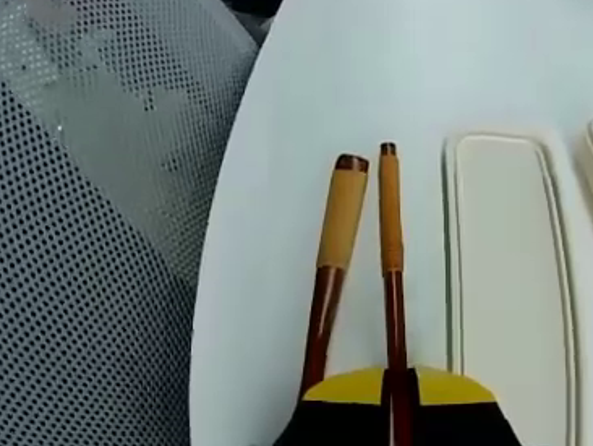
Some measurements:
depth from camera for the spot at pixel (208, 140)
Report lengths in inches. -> Roughly 7.9in from the viewpoint.
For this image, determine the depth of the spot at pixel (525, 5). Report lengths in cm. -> Roughly 19.7cm from the viewpoint.
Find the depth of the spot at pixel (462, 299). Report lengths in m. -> Around 0.124m.
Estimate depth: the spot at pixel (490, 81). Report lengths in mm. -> 168mm.
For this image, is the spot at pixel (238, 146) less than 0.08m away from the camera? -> Nope.
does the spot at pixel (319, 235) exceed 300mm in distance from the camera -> Nope.
